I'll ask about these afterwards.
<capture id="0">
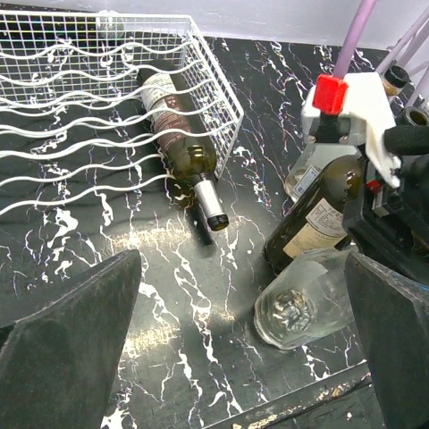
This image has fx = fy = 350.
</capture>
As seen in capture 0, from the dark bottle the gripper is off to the left.
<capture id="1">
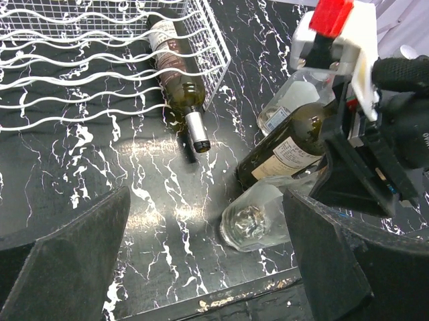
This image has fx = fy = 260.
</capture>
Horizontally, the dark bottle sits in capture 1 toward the right.
